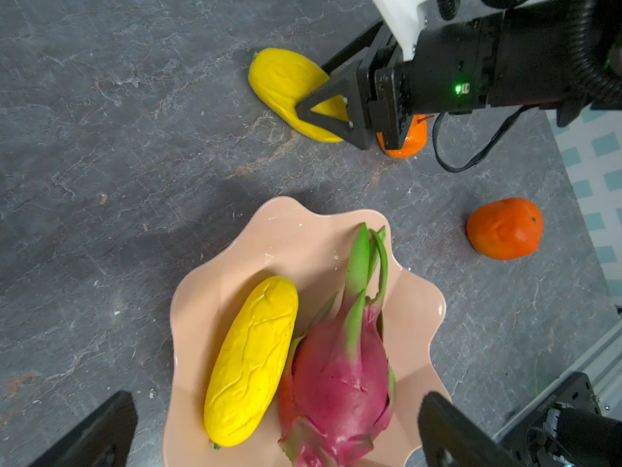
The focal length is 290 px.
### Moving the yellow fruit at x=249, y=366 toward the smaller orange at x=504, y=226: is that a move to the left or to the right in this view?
right

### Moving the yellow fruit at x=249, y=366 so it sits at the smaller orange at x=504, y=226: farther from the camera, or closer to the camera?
farther

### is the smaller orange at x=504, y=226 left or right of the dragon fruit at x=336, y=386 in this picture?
right

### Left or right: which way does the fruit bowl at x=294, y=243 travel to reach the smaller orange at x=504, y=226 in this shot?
right

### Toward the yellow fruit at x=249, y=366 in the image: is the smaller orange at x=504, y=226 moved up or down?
down

